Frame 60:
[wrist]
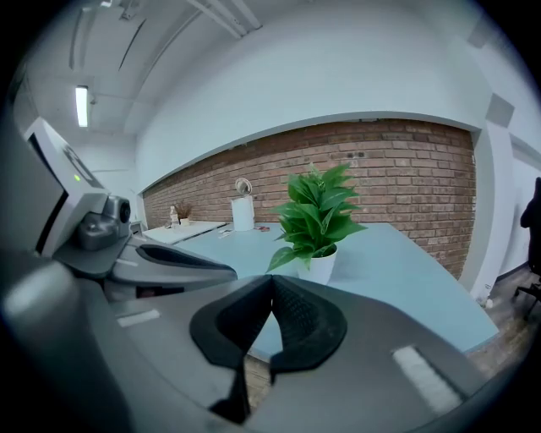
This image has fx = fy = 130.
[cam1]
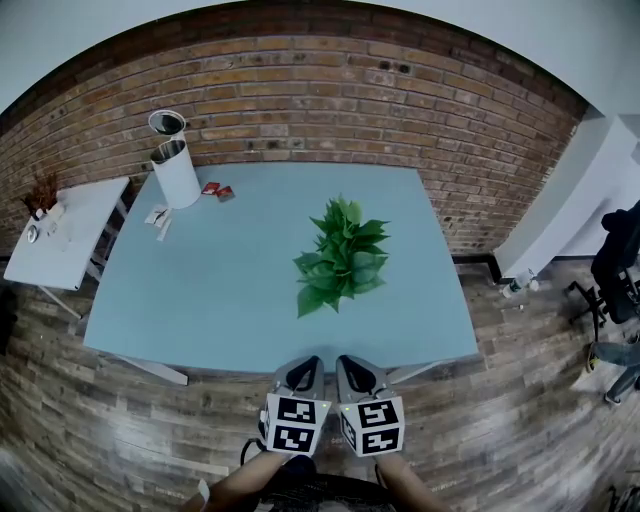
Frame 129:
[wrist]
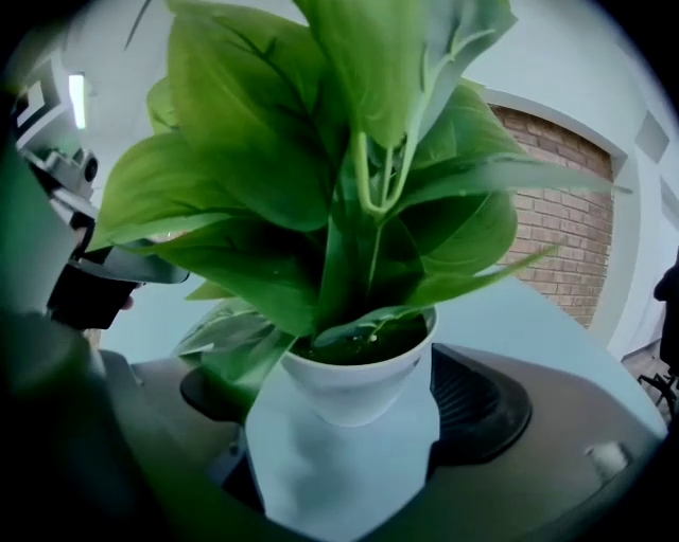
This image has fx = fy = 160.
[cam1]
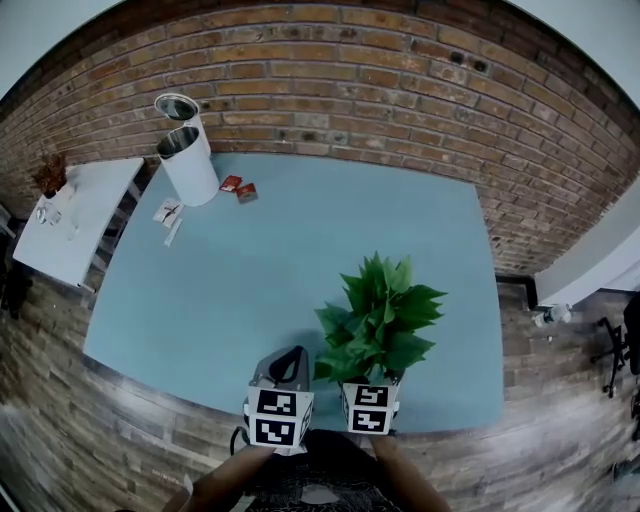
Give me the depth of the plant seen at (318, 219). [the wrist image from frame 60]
0.198 m

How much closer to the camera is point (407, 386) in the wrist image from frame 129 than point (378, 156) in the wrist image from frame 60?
0.482 m

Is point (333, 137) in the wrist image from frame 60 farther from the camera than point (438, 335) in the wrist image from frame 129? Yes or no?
yes

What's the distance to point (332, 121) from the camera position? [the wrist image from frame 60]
0.635 m

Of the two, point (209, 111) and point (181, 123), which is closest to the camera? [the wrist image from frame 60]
point (209, 111)

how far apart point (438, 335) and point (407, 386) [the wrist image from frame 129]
0.092 m

